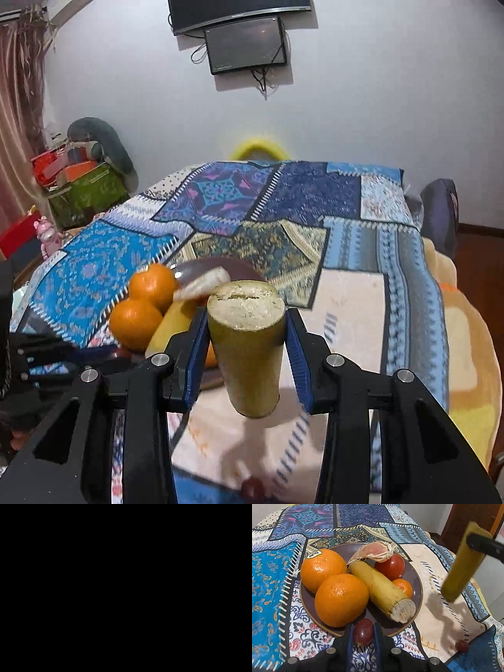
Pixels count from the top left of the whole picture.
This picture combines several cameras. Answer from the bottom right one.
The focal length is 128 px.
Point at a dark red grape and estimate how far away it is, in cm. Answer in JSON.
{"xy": [363, 632], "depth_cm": 12.3}
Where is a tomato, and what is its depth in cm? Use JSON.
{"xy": [392, 566], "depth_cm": 18.1}
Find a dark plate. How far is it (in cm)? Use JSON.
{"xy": [418, 578], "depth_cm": 20.6}
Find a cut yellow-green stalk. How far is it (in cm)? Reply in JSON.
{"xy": [380, 593], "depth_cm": 14.1}
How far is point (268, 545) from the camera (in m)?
0.24
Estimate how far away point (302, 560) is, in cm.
23.2
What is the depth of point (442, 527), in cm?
163.8
